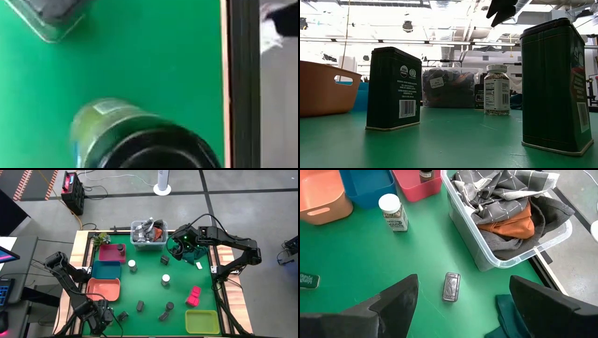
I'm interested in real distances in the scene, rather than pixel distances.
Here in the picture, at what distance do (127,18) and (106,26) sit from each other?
0.044 feet

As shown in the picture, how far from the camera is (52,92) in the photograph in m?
0.198

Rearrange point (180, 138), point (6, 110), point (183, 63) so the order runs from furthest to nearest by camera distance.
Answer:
point (183, 63) > point (6, 110) > point (180, 138)

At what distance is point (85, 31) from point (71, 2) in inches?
3.44

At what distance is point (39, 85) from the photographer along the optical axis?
19.6cm

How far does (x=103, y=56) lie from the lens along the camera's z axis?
8.09 inches

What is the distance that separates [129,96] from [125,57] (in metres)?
0.023

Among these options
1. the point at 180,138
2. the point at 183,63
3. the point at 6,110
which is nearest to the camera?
the point at 180,138

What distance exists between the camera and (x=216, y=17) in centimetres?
22.2

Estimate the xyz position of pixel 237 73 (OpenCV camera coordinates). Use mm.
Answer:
(54, -6, 224)

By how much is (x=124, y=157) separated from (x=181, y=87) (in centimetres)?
12.6

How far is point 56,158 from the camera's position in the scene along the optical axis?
0.660 ft

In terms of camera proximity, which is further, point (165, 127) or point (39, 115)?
point (39, 115)

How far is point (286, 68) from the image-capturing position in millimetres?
1029

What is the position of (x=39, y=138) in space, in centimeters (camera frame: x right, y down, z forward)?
(-6.5, 3.2, 19.8)

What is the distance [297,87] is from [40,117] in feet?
3.205

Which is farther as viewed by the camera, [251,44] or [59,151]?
[251,44]

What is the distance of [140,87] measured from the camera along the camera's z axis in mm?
212

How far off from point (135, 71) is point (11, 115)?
0.254ft

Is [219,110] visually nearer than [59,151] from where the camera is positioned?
No

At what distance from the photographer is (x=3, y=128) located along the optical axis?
192 millimetres

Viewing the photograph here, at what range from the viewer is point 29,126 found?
0.196m

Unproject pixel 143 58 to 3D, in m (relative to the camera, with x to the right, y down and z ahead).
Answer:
(-0.004, -0.014, 0.212)
